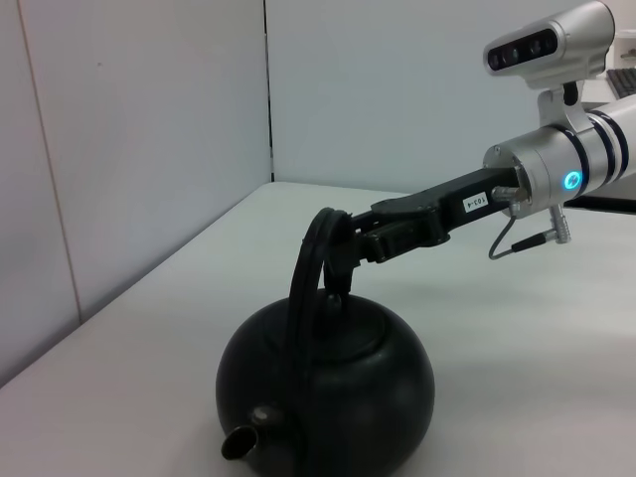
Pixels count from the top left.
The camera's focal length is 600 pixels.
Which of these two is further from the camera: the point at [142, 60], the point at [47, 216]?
The point at [142, 60].
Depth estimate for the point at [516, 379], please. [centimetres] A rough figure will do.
45 centimeters.
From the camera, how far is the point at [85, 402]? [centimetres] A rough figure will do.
44 centimeters.
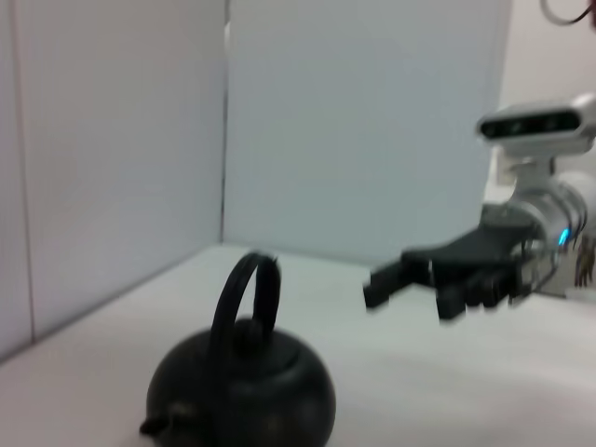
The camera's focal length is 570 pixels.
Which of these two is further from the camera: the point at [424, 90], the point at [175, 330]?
The point at [424, 90].
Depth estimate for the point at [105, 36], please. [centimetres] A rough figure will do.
60 centimeters.
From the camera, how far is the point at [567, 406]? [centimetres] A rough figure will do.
51 centimeters.
